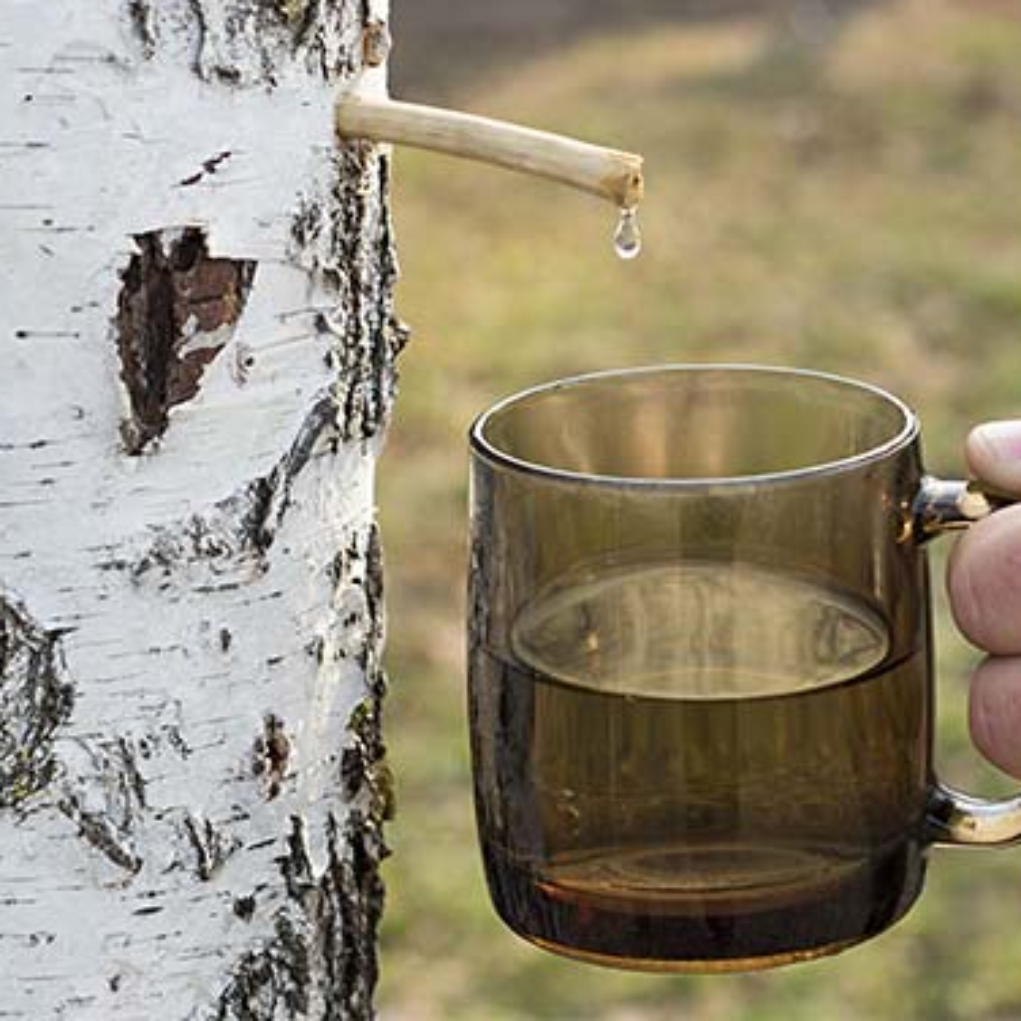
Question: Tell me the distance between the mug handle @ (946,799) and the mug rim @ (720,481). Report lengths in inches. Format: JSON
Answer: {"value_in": 3}

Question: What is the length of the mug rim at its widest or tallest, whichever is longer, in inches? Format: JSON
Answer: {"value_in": 3}

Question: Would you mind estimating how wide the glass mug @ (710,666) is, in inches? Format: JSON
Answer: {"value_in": 3}

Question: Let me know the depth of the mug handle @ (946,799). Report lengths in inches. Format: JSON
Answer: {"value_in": 25}

